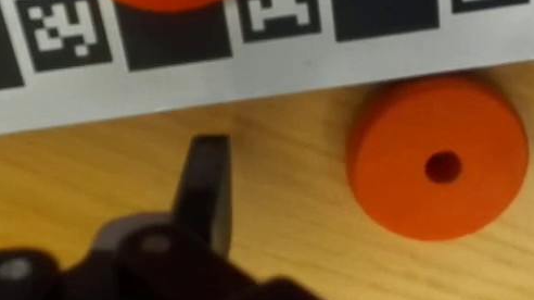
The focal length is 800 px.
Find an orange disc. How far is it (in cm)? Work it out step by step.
Position in the image: (440, 144)
Endpoints: (349, 173), (527, 144)
Apparent size = √((527 - 349)² + (173 - 144)²) = 180 px
True size ≈ 3.6 cm
Distance from the camera = focal length × true size / apparent size = 800 × 3.6 / 180 = 16.0 cm
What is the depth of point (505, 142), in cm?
16.1
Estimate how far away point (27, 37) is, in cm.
14.9
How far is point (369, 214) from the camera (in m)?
0.165
